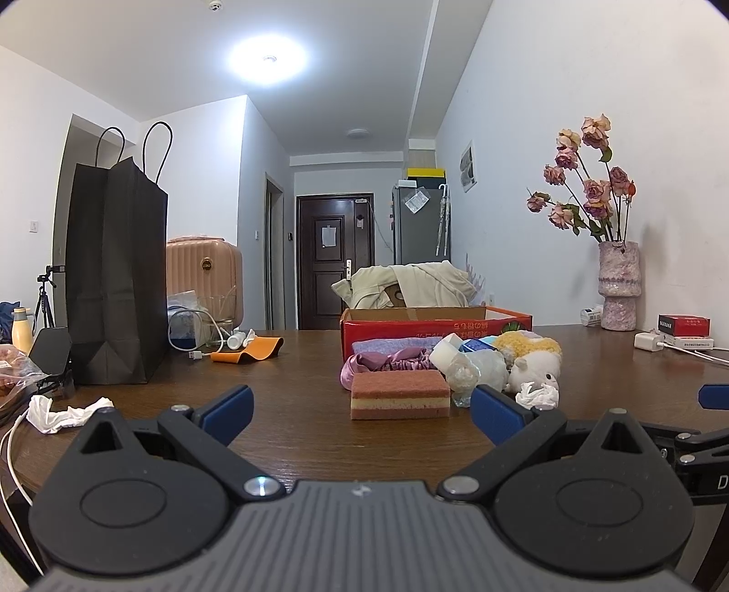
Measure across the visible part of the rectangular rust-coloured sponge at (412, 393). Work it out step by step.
Physical size ~ 9.7 cm
Opposite edges: (351, 395), (449, 393)
Size in the image = sqrt((449 - 351)**2 + (395 - 393)**2) = 98 px
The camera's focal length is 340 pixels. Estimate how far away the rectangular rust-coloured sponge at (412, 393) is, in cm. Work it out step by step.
Distance from the camera = focal length * physical size / size in the image = 340 * 9.7 / 98 = 33.7 cm
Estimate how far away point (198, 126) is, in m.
2.79
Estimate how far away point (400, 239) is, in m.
3.34
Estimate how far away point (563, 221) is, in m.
0.79
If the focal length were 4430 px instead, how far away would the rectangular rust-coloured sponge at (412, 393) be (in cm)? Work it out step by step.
Distance from the camera = focal length * physical size / size in the image = 4430 * 9.7 / 98 = 438.5 cm
